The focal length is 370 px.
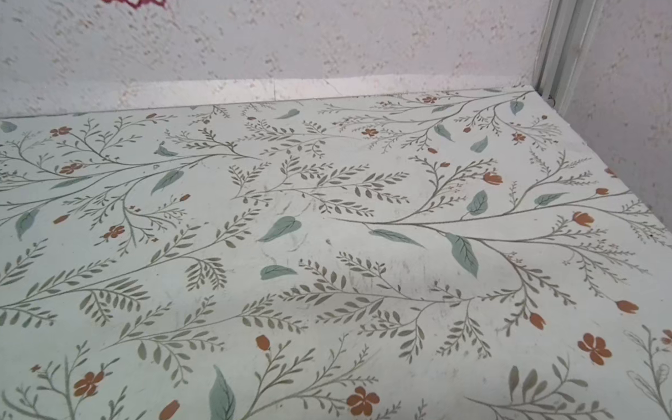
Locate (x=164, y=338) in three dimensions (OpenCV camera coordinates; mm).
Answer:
(-92, 67, 217)

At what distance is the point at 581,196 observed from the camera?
26.8 centimetres

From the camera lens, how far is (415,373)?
182 mm

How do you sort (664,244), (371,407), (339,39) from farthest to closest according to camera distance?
(339,39) → (664,244) → (371,407)

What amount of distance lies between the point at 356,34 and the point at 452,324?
1.149 feet

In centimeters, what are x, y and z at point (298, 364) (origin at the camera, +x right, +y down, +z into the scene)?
(-1.8, 7.6, 19.5)

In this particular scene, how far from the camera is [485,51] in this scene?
44.9cm

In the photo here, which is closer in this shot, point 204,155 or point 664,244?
point 664,244

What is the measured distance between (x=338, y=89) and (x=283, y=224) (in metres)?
0.248

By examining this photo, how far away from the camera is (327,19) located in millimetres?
436

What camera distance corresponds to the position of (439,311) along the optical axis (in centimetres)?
20.7

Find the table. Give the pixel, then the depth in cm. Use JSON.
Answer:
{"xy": [380, 262], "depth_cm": 24.1}

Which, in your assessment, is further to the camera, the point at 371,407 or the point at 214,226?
the point at 214,226

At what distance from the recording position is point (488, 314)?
7.98 inches

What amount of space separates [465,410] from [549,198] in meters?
0.179

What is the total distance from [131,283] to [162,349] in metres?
0.058

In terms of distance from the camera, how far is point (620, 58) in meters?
0.342

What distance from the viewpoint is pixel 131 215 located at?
0.993 feet
